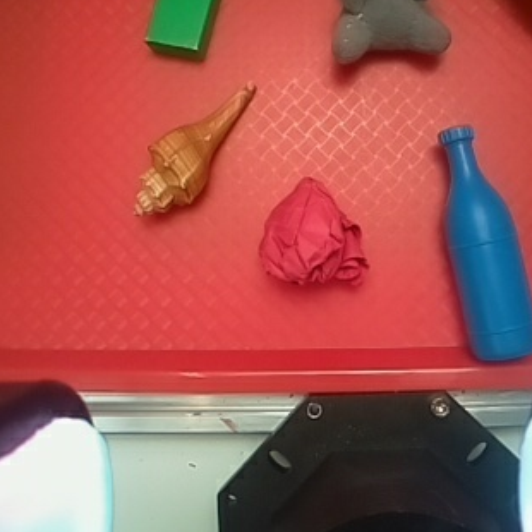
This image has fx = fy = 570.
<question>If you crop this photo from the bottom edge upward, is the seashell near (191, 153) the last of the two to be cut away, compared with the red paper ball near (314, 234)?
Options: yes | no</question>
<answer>yes</answer>
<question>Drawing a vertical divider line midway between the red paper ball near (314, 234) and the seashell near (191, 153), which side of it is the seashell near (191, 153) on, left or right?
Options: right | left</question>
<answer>left</answer>
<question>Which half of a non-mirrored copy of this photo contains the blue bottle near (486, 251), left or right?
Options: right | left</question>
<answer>right</answer>
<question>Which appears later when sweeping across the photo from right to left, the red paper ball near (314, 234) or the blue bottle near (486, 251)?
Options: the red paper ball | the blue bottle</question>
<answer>the red paper ball</answer>
